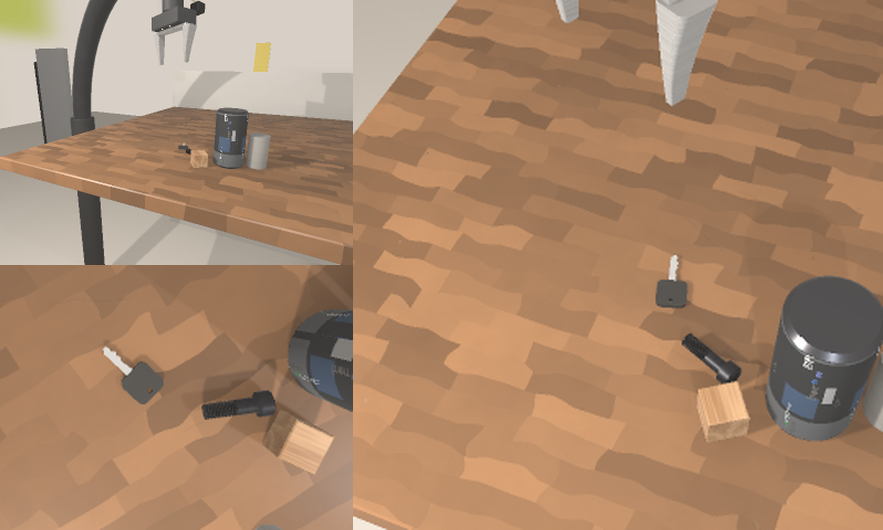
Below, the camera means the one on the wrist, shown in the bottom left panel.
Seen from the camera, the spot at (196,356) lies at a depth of three hundred sixty millimetres.
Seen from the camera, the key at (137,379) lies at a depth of three hundred fifty-one millimetres.
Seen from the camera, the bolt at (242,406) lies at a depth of three hundred fifty-nine millimetres.
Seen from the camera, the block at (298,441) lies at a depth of three hundred fifty-six millimetres.
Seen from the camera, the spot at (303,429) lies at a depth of three hundred fifty-five millimetres.
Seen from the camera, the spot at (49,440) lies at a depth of three hundred fifty-one millimetres.
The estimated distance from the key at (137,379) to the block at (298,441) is one hundred twenty millimetres.
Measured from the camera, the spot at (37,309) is three hundred twenty-nine millimetres away.
